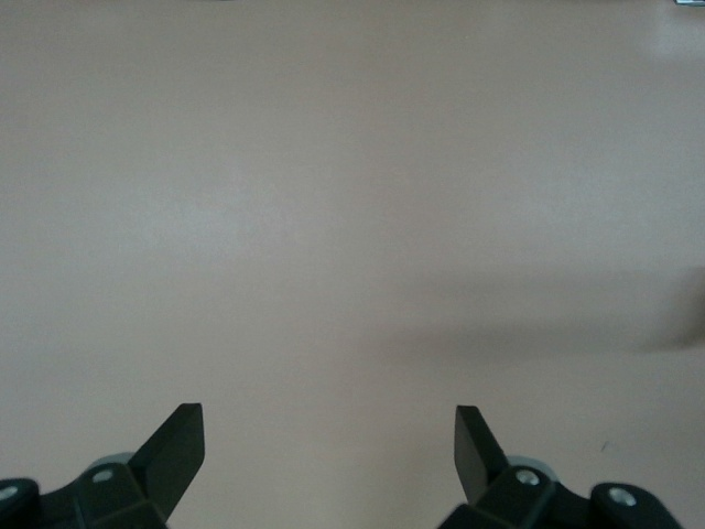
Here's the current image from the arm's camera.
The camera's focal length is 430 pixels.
camera to the point at (456, 392) distance pls
Tell me briefly.
Somewhere near 636 mm.
Compare the point at (430, 297) with the point at (190, 449): which one is closer to the camera? Tell me briefly.
the point at (190, 449)
I need the actual distance from the point at (456, 392) to the point at (323, 300), not the on-screen one. Tell me briefly.
242 mm or so.
Give me the range from the camera to the point at (425, 243). Tell me briefly.
Looks like 622 mm.
distance from camera to the point at (682, 312)? Tell me briefly.
Close to 633 mm.
How far into the scene is the point at (323, 300), counting from the camera? Answer in a sentence.
The camera is 626 mm from the point at (323, 300).
Estimate the distance between the camera and the point at (524, 250). Answer in a sentence.
It's about 625 mm away.
The point at (524, 250) and the point at (430, 297): distance? Tell me briefly.
155 mm
